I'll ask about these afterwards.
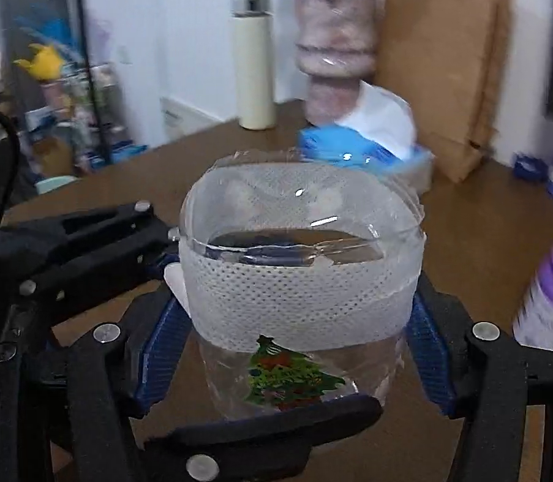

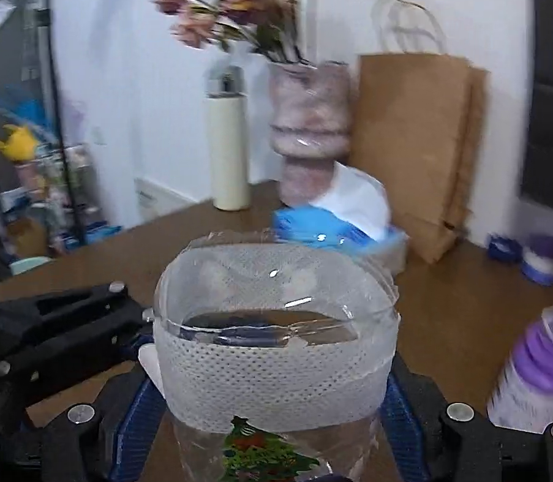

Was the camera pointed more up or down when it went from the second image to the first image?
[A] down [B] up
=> [A]
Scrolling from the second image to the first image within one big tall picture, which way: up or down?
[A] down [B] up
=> [A]
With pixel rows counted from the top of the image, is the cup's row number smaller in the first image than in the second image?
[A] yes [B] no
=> [A]
